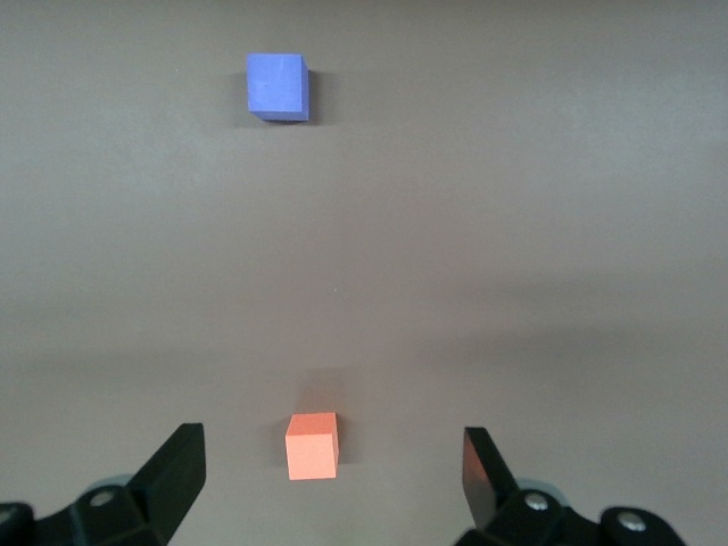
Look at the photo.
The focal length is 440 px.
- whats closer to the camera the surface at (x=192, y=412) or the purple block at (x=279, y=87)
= purple block at (x=279, y=87)
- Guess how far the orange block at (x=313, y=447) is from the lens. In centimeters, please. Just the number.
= 56
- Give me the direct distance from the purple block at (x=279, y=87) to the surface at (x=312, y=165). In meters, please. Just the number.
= 0.11
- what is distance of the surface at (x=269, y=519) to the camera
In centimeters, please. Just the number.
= 64
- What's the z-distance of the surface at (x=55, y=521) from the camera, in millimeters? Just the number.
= 103
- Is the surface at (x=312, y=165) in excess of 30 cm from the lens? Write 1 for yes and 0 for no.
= 1
